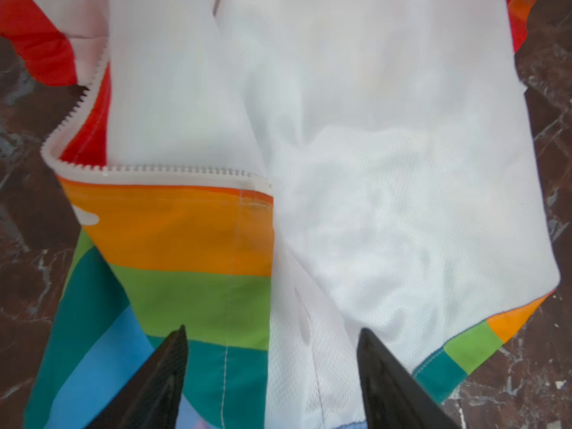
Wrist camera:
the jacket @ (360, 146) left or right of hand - Right.
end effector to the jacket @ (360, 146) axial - 8.5 centimeters.
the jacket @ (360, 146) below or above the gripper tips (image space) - Above.
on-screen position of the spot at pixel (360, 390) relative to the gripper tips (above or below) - Below.
